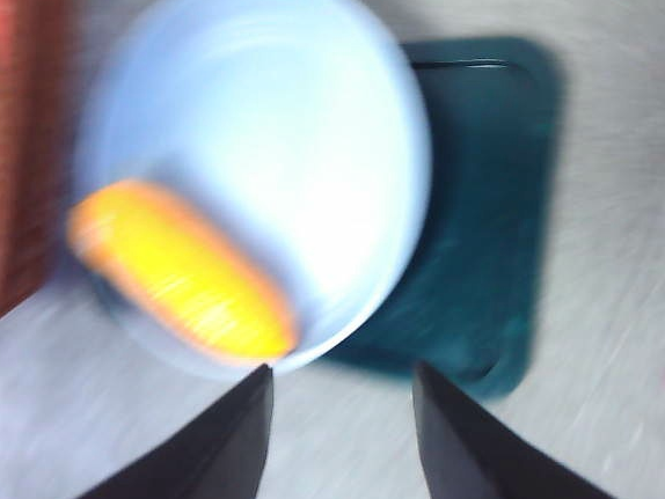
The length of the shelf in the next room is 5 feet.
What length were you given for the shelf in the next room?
5 feet

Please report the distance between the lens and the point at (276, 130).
27.8 cm

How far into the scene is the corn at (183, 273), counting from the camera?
25.2 cm

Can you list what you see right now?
I see a blurry yellow-orange object like a corn cob, a round pale dish, a dark teal rectangular item, part of a reddish-brown object, and my gripper's fingers.

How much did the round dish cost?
I can't tell the price of the dish from what I see.

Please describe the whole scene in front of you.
I'm looking down at a light grey surface through a blurry view. A round, pale bluish dish with a yellow-orange, corn-like object at its lower left overlaps a dark teal rectangular item. A reddish-brown object shows at the left edge, and the two dark fingers of my gripper are at the bottom.

